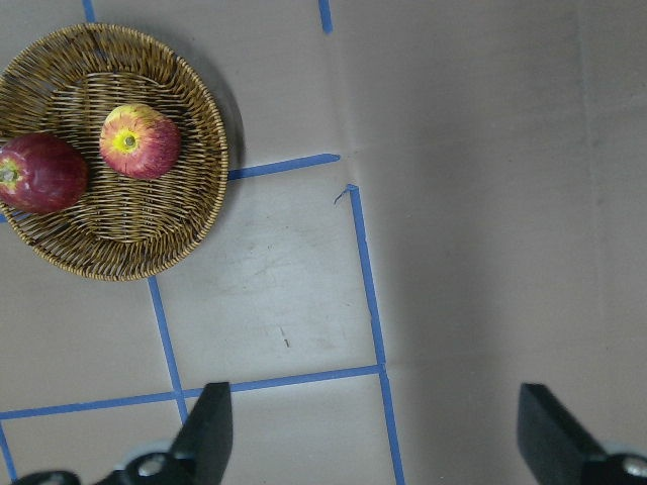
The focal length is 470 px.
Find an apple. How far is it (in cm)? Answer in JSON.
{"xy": [140, 141], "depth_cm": 43.0}
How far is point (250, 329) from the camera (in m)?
0.529
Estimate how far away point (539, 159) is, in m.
0.474
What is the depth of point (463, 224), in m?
0.491
